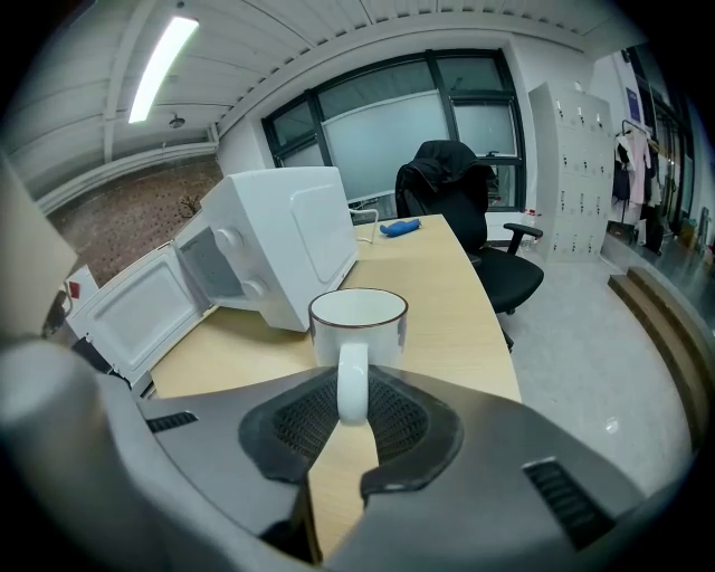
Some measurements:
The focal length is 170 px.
Input: Checking: how far is the white microwave at (284, 239) from my camera right now?
Output: 8.1 inches
Input: Tell me how far into the scene the black office chair at (457, 189) sits, measured from the camera.
Output: 29.0 inches
Input: Which is further into the scene, point (413, 317) or point (410, 289)?
Output: Point (410, 289)
Input: Point (232, 244) — depth?
Output: 6.8 inches
Input: distance camera point (483, 269)
Output: 29.4 inches
Input: In three-dimensional space, how far apart are the white microwave at (284, 239) and the black office chair at (457, 189)?
Output: 37.9 inches
Input: Figure out whether point (293, 364) or point (329, 194) is nearer the camera.
Output: Point (293, 364)
